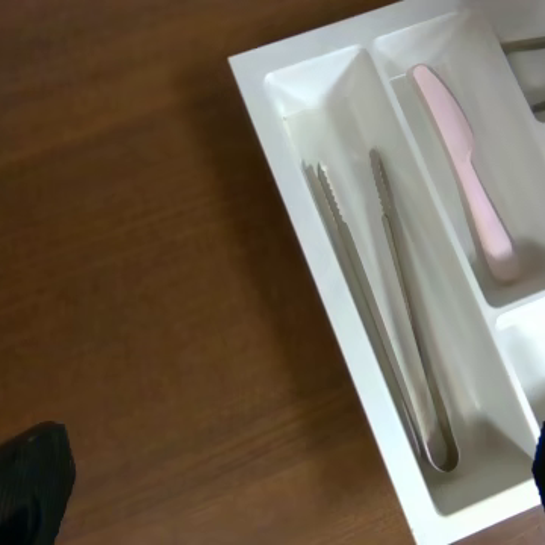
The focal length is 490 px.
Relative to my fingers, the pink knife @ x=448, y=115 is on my right.
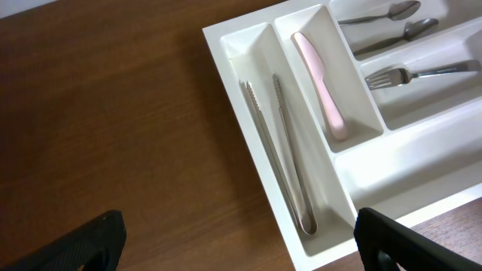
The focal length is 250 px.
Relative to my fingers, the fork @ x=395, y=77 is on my right.
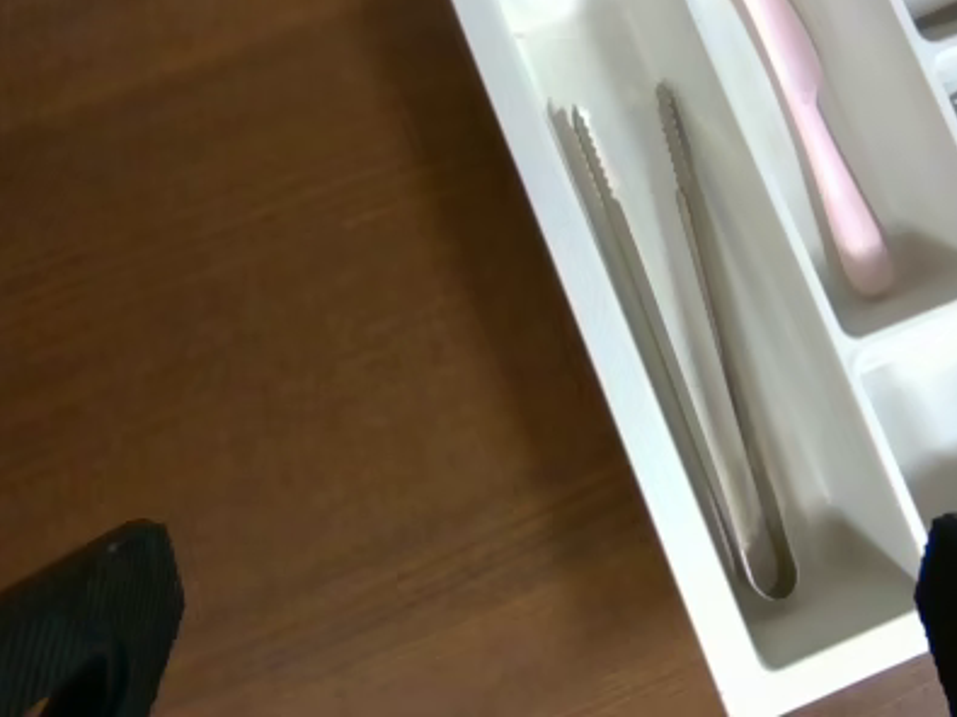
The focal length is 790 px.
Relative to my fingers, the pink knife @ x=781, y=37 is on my right.
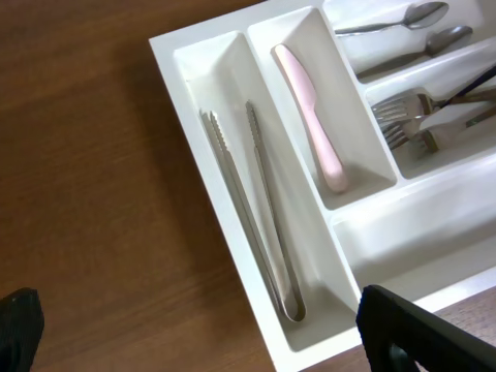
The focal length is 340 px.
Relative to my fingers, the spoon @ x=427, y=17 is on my right.
